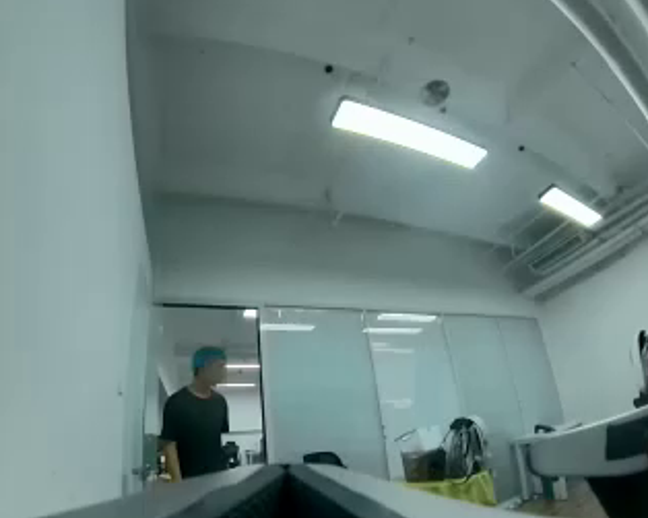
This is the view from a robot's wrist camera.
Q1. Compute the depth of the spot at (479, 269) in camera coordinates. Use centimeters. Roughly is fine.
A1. Approx. 420 cm.

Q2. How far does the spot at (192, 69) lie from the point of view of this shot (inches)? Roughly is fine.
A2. Approx. 74 in.

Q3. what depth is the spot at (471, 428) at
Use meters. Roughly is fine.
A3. Approx. 1.90 m.

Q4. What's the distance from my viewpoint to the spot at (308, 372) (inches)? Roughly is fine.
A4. Approx. 98 in.

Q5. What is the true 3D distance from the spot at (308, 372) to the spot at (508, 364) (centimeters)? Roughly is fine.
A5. Approx. 274 cm.

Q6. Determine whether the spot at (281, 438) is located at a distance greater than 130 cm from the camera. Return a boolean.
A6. True

